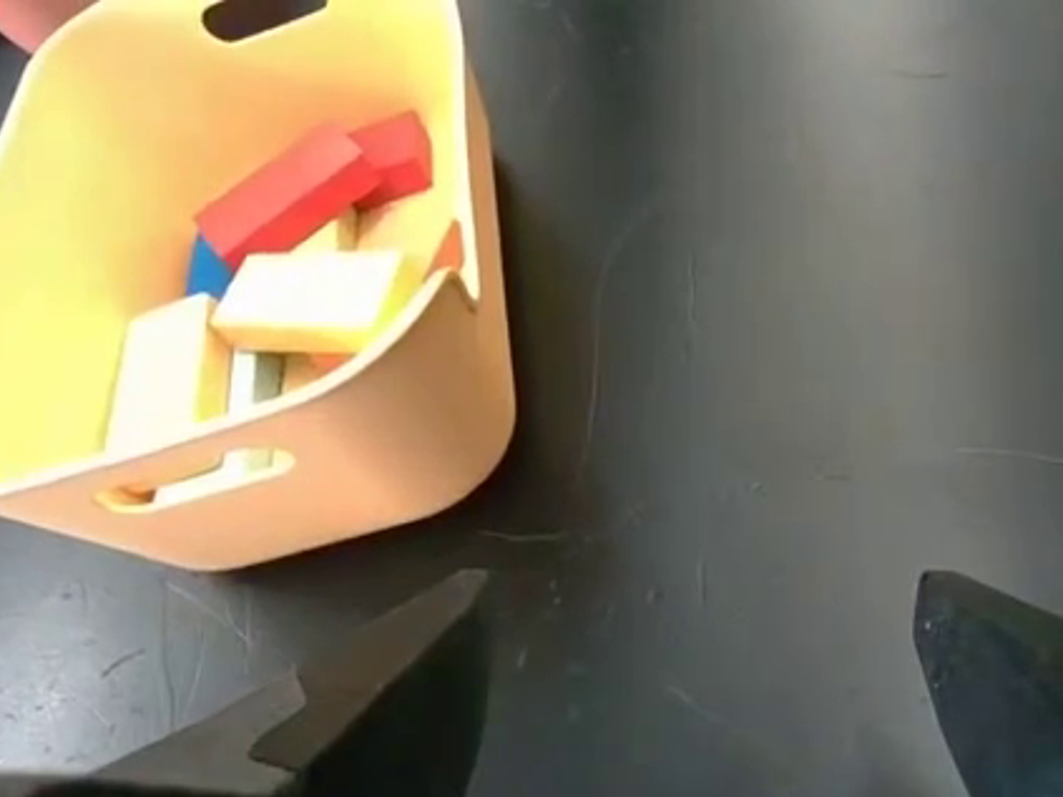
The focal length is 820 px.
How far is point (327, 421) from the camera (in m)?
0.170
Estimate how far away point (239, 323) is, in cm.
25.0
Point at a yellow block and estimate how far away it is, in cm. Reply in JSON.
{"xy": [307, 302], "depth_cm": 24.6}
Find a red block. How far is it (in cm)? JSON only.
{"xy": [317, 177], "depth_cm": 28.2}
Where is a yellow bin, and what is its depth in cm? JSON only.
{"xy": [157, 109], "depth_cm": 29.8}
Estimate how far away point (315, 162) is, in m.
0.285
